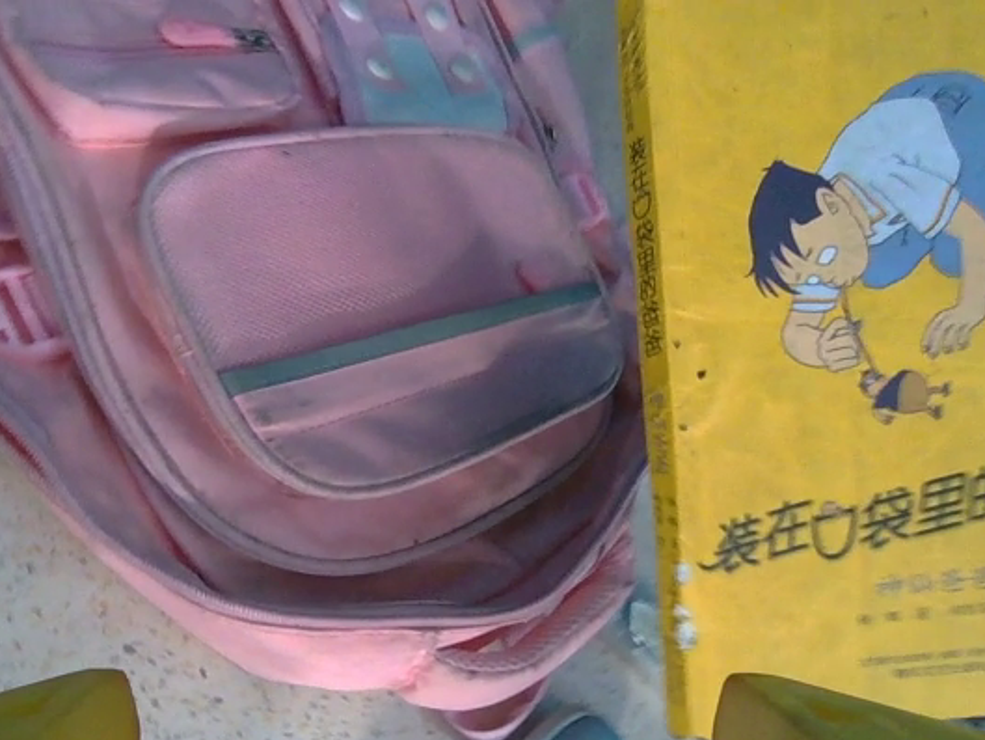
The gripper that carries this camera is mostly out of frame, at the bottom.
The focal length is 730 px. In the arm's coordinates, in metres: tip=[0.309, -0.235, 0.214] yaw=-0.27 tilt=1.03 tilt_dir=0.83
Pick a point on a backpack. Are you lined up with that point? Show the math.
Backpack: pixel (261, 269)
Where the gripper would land if lowered vertically: (71, 730)
Error right in the image ≈ 0.023 m
Error up in the image ≈ 0.157 m
Image right, in the arm's axes = (cos(yaw), sin(yaw)) = (cos(-0.27), sin(-0.27)) = (0.964, -0.267)
Image up, in the arm's axes = (-sin(yaw), cos(yaw)) = (0.267, 0.964)
Move = error right × image right + error up × image up = 0.023 × (0.964, -0.267) + 0.157 × (0.267, 0.964) = (0.064, 0.145) m
Goal = tip + move = (0.309, -0.235) + (0.064, 0.145) = (0.373, -0.090) m
Distance to move = √(0.064² + 0.145²) = 0.158 m
Lined up (within 0.02 m)? 0.158 ≥ 0.02, so no
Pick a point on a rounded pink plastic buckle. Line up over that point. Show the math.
Rounded pink plastic buckle: pixel (0, 308)
Where the gripper would land if lowered vertically: (71, 730)
Error right in the image ≈ -0.053 m
Error up in the image ≈ 0.131 m
Image right, in the arm's axes = (cos(yaw), sin(yaw)) = (cos(-0.27), sin(-0.27)) = (0.964, -0.267)
Image up, in the arm's axes = (-sin(yaw), cos(yaw)) = (0.267, 0.964)
Move = error right × image right + error up × image up = -0.053 × (0.964, -0.267) + 0.131 × (0.267, 0.964) = (-0.016, 0.140) m
Goal = tip + move = (0.309, -0.235) + (-0.016, 0.140) = (0.293, -0.095) m
Distance to move = √((-0.016)² + 0.140²) = 0.141 m
Lined up before the move (within 0.02 m)? 0.141 ≥ 0.02, so no
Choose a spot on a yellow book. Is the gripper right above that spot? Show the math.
Yellow book: pixel (816, 168)
Where the gripper would land if lowered vertically: (71, 730)
Error right in the image ≈ 0.118 m
Error up in the image ≈ 0.142 m
Image right, in the arm's axes = (cos(yaw), sin(yaw)) = (cos(-0.27), sin(-0.27)) = (0.964, -0.267)
Image up, in the arm's axes = (-sin(yaw), cos(yaw)) = (0.267, 0.964)
Move = error right × image right + error up × image up = 0.118 × (0.964, -0.267) + 0.142 × (0.267, 0.964) = (0.152, 0.105) m
Goal = tip + move = (0.309, -0.235) + (0.152, 0.105) = (0.461, -0.130) m
Distance to move = √(0.152² + 0.105²) = 0.185 m
Lined up (within 0.02 m)? 0.185 ≥ 0.02, so no
